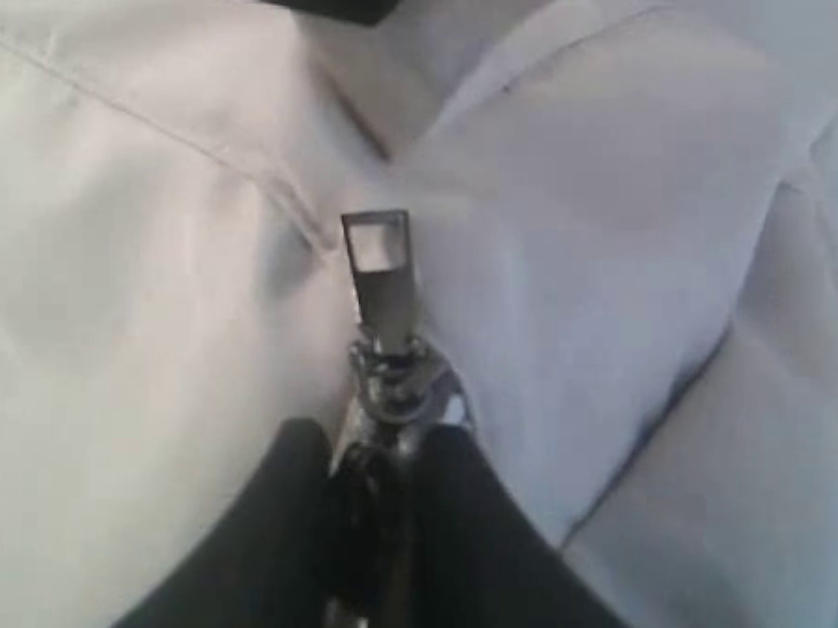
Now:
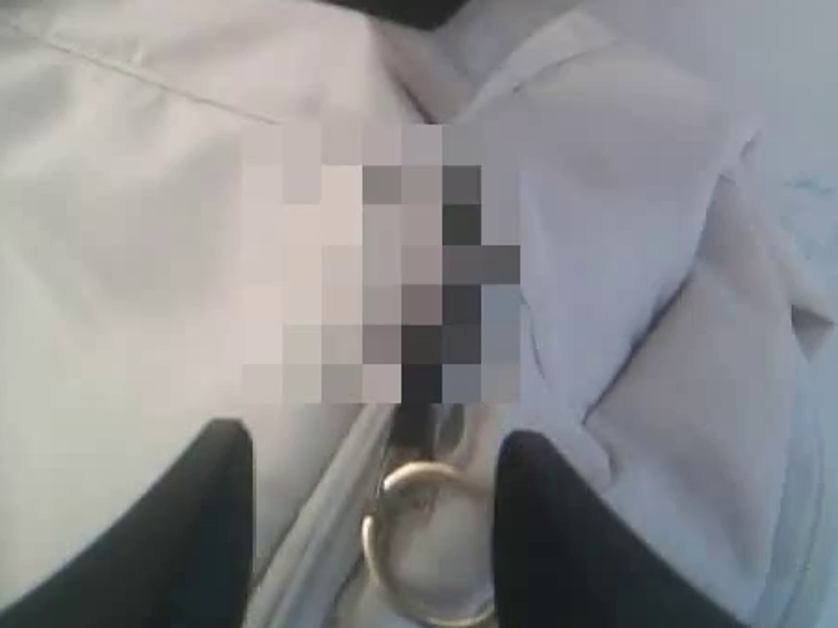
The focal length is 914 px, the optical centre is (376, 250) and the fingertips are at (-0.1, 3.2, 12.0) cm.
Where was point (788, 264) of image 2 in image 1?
out of view
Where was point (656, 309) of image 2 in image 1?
[680, 378]
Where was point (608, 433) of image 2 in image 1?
[595, 563]
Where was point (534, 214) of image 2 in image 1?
[513, 264]
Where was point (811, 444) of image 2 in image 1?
out of view
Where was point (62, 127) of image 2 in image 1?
out of view
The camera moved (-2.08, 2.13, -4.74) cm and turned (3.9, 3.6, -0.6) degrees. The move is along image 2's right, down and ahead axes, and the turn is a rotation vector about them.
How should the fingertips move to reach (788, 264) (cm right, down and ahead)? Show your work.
Match in image 1: out of view, so can't triangulate
Depth ≈ 30.7 cm
Right of the camera = (x - centre x) × depth / focal length = (788 - 376) × 30.7 / 914 = 13.8 cm
Down from the camera = (y - centre y) × depth / focal length = (264 - 250) × 30.7 / 914 = 0.5 cm
From the fingertips = (right, down, depth) - fingertips = (13.8, 0.5, 30.7) - (-0.1, 3.2, 12.0) = (13.9, -2.7, 18.7) cm
Between the fingers? no
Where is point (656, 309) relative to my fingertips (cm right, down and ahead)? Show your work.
Match in image 1: (680, 378)
Lens distortion: small
Corrected for the turn = (680, 378) rotated by (-3.9, -3.6, 0.6) degrees = (619, 442)
Shift in y = 442 - 309 = 133 px
Pixels from centre = 442 - 250 = 192 px
Depth = (focal length × move down - pixels from centre × move ahead) / shift = (914 × 2.13 - 192 × (-4.74)) / 133 = (1946.82 - (-910.08)) / 133 = 2856.9 / 133 = 21.5 cm
Right of the camera = (x - centre x) × depth / focal length = (656 - 376) × 21.5 / 914 = 6.6 cm
Down from the camera = (y - centre y) × depth / focal length = (309 - 250) × 21.5 / 914 = 1.4 cm
From the fingertips = (right, down, depth) - fingertips = (6.6, 1.4, 21.5) - (-0.1, 3.2, 12.0) = (6.7, -1.8, 9.5) cm
Between the fingers? no
